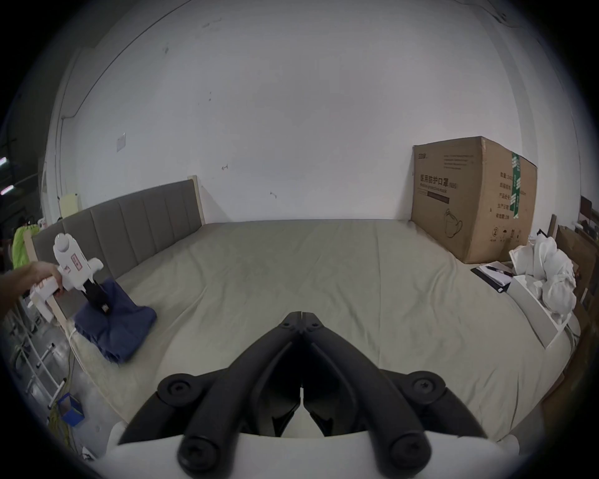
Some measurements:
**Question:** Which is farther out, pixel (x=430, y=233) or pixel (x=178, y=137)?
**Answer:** pixel (x=178, y=137)

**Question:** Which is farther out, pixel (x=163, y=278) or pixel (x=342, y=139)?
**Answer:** pixel (x=342, y=139)

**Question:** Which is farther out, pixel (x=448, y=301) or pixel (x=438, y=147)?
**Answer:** pixel (x=438, y=147)

